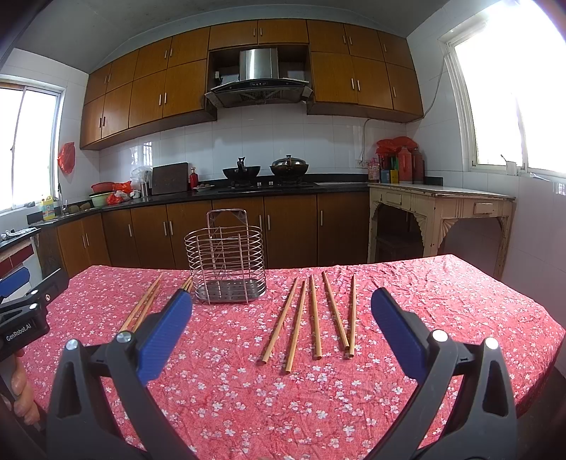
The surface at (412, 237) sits 1.296 metres from the camera.
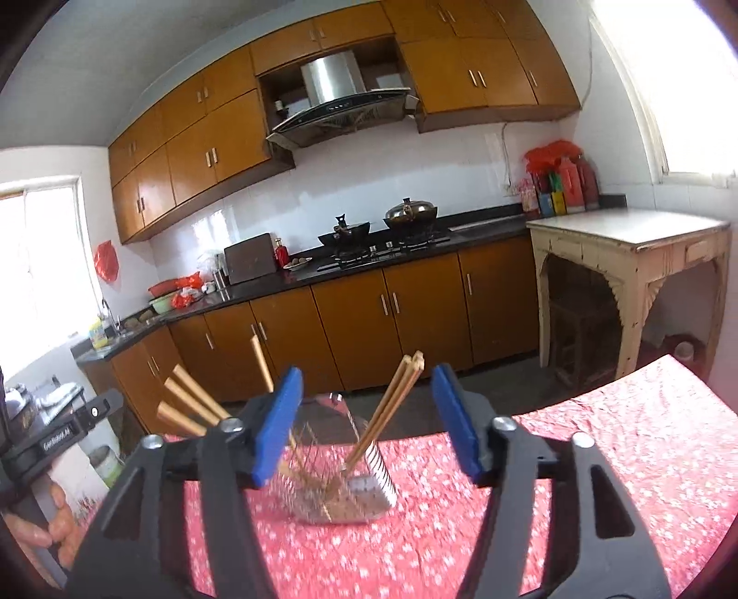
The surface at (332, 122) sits 1.431 metres from the camera.
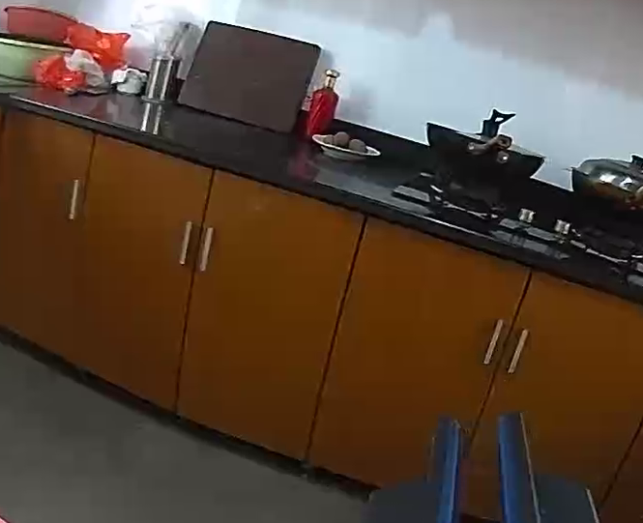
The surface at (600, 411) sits 1.235 metres from the camera.
